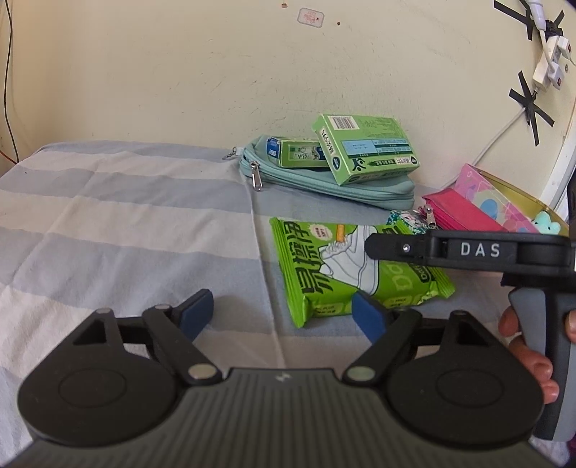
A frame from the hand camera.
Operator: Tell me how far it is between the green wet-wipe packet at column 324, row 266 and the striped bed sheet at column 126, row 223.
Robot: 15.9 centimeters
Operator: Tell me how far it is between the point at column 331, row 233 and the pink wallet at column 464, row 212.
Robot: 17.2 centimeters
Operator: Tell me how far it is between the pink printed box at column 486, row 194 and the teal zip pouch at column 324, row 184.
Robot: 26.5 centimeters
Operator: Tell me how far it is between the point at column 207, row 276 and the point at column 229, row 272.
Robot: 1.5 centimeters
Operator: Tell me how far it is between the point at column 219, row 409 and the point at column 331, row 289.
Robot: 10.8 centimeters
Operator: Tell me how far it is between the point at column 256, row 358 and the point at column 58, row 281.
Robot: 14.1 centimeters
